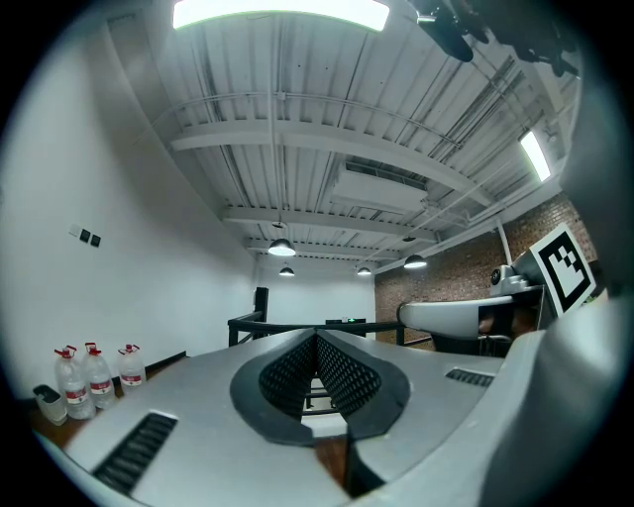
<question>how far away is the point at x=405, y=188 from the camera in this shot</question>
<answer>About 1.93 meters.</answer>
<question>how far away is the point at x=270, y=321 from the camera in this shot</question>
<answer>About 5.04 meters.</answer>
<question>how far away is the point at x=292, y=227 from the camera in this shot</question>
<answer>About 3.87 meters.</answer>
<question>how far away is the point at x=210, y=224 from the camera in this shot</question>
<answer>About 2.43 meters.</answer>
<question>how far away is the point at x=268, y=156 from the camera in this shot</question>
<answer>About 1.86 meters.</answer>
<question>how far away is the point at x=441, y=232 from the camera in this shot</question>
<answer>About 3.42 meters.</answer>
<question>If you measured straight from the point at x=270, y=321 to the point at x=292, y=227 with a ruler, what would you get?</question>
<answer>About 3.58 meters.</answer>
